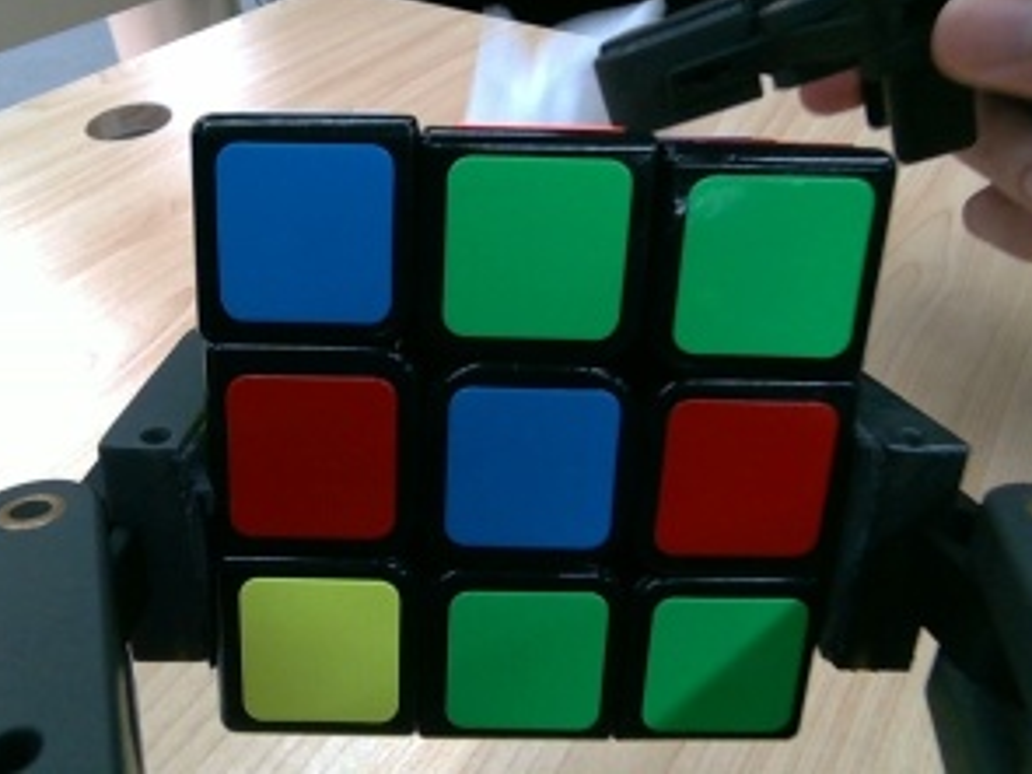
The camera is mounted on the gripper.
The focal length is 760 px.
> narrower than 34 mm, the scrambled multicoloured plastic puzzle cube?
No
> Give the depth of the scrambled multicoloured plastic puzzle cube relative to the camera. Answer in mm. A rough figure will do.
Roughly 71 mm from the viewpoint.
